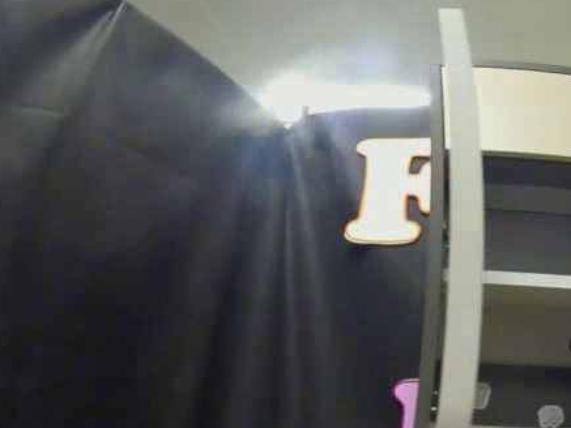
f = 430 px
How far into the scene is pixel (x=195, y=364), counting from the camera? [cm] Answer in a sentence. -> Pixel (x=195, y=364) lies at roughly 66.7 cm from the camera.
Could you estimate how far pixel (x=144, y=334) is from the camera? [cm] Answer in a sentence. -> The distance between the camera and pixel (x=144, y=334) comes out to 58.3 cm.
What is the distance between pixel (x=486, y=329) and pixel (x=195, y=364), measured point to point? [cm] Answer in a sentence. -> The segment joining pixel (x=486, y=329) and pixel (x=195, y=364) has a length of 49.5 cm.
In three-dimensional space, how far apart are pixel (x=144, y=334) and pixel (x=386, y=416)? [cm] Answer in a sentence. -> Between pixel (x=144, y=334) and pixel (x=386, y=416), the distance is 52.0 cm.
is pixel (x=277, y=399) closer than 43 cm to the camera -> No
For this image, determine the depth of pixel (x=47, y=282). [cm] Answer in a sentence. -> Pixel (x=47, y=282) has a depth from the camera of 46.1 cm.
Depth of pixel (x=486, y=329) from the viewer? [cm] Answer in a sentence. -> The estimated depth of pixel (x=486, y=329) from the camera is 57.2 cm.
